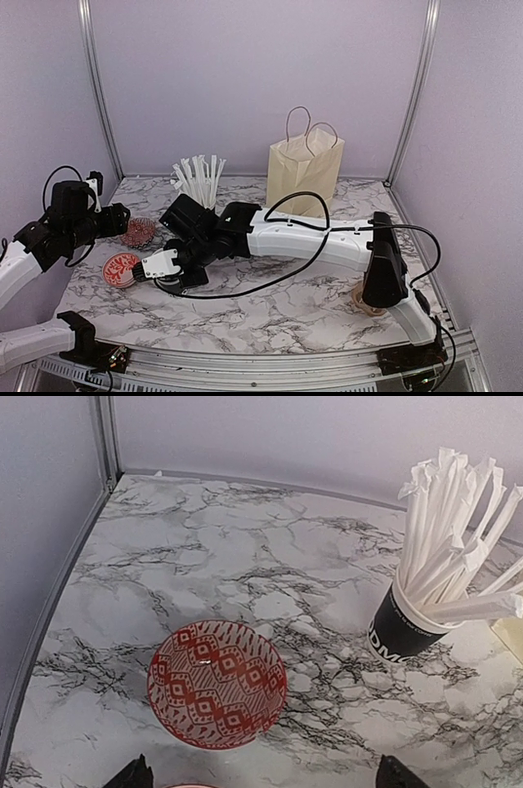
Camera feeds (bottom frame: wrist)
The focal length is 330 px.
Question: depth of the diamond-pattern bowl at (216, 682)
Give it in inches. Just the number.
Answer: 12

Question: depth of the straw cup at (409, 633)
Give it in inches. Just the number.
Answer: 12

Question: depth of the point at (314, 652)
Give it in inches. Just the number.
Answer: 14

Question: depth of the point at (484, 770)
Give it in inches. Just the number.
Answer: 11

Question: depth of the point at (33, 783)
Give it in inches. Just the number.
Answer: 9

